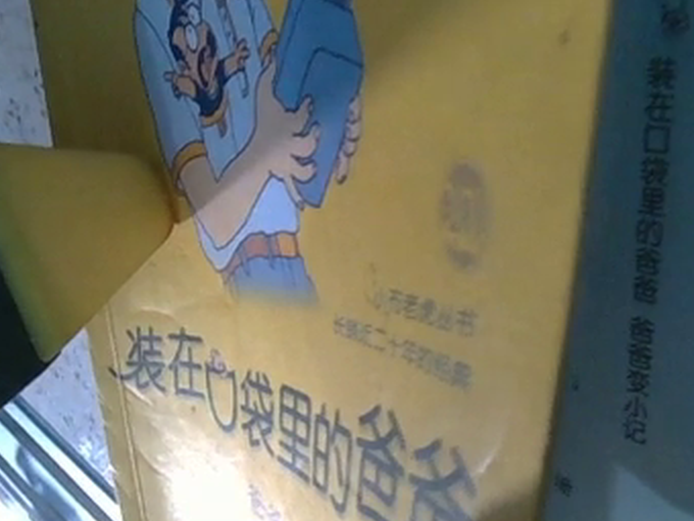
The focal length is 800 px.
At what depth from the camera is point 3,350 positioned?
12.2cm

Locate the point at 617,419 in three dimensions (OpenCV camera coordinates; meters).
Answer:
(0.039, 0.023, 0.111)

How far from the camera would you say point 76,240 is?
5.14 inches

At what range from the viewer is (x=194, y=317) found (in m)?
0.150

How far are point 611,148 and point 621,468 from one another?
0.046 metres

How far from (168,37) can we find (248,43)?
0.073 ft

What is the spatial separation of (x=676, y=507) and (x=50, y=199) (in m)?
0.105

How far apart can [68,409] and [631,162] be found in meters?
0.207

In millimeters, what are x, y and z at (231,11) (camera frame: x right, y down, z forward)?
(-17, -37, 124)

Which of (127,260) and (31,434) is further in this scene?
(31,434)

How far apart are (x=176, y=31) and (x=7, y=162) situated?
0.035 meters

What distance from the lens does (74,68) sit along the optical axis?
164mm

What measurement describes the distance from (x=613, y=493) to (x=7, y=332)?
9.4cm

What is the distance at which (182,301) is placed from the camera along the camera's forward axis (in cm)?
15.3

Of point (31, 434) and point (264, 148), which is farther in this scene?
point (31, 434)

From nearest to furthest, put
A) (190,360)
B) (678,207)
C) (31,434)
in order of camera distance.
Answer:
(678,207) < (190,360) < (31,434)

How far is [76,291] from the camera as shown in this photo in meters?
0.129

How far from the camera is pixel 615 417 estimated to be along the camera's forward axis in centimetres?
11.1

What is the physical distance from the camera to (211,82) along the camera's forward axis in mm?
132

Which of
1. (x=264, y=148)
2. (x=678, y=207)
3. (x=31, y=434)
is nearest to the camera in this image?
(x=678, y=207)

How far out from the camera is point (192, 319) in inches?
5.95

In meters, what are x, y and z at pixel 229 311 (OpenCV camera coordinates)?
(-0.020, 0.009, 0.141)

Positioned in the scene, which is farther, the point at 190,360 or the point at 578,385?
the point at 190,360
